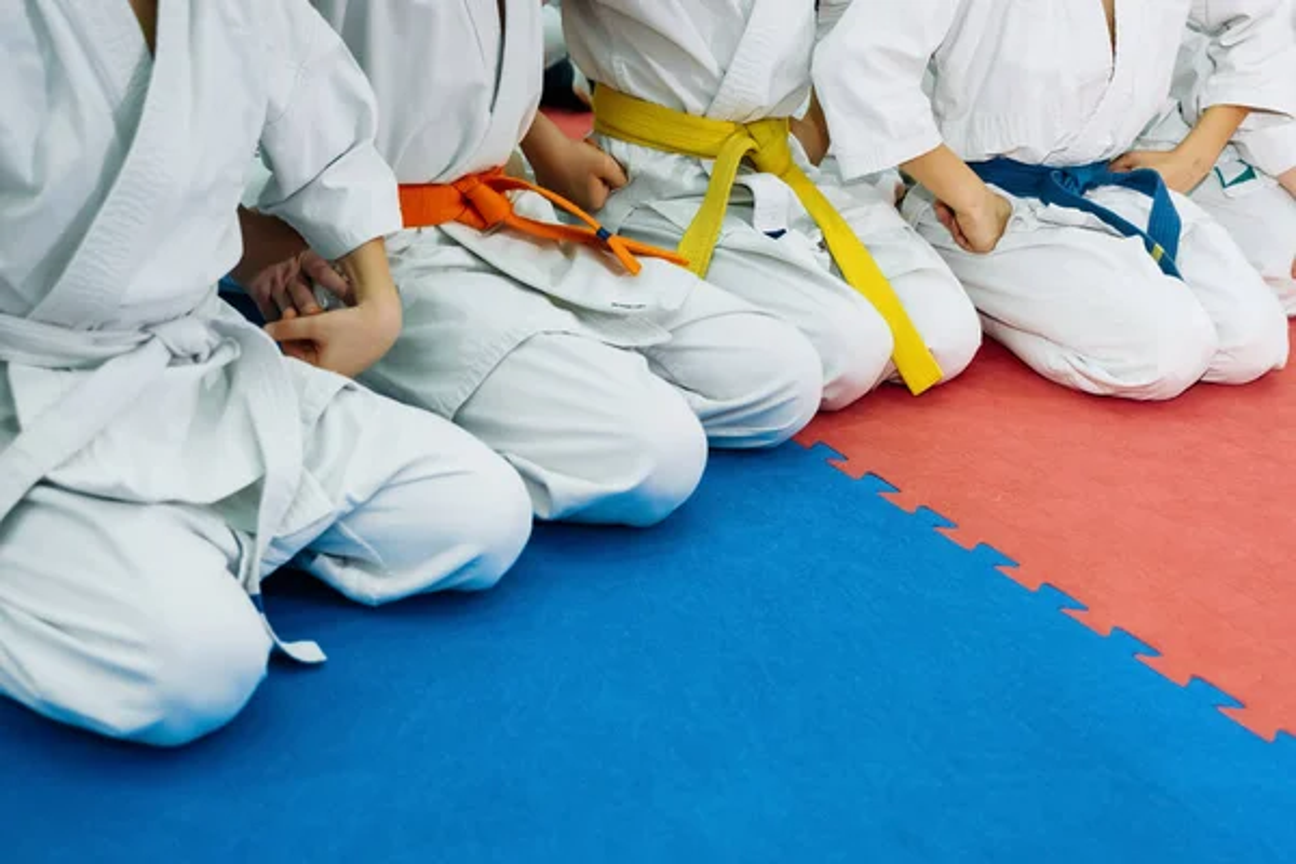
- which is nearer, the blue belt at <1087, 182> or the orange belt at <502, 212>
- the orange belt
